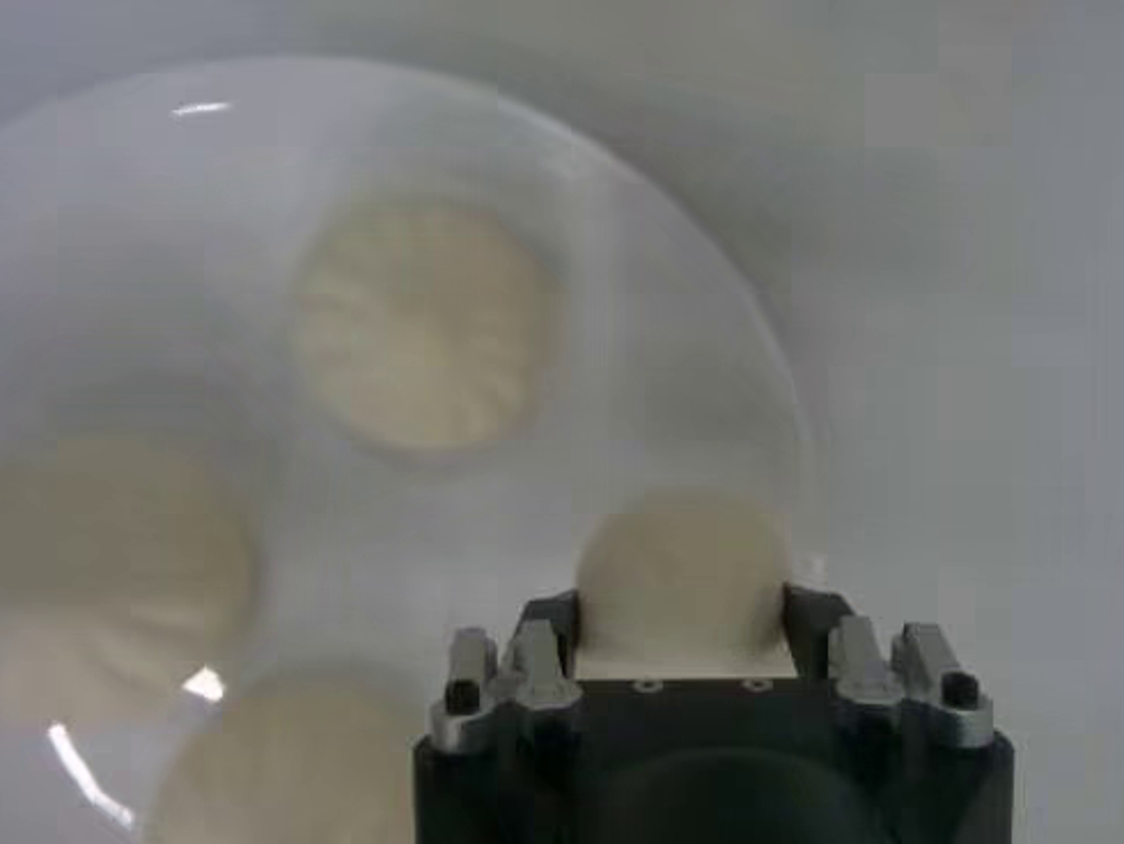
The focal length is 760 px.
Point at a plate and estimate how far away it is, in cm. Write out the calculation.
Location: (118, 223)
Edges: (110, 86), (384, 674)
Span in pixels = √((384 - 110)² + (674 - 86)²) = 649 px
Real span ≈ 19.4 cm
Depth = focal length × real span / span in pixels = 760 × 19.4 / 649 = 22.7 cm
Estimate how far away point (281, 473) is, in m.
0.243
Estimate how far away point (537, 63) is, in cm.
27.0
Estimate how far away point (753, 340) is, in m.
0.272
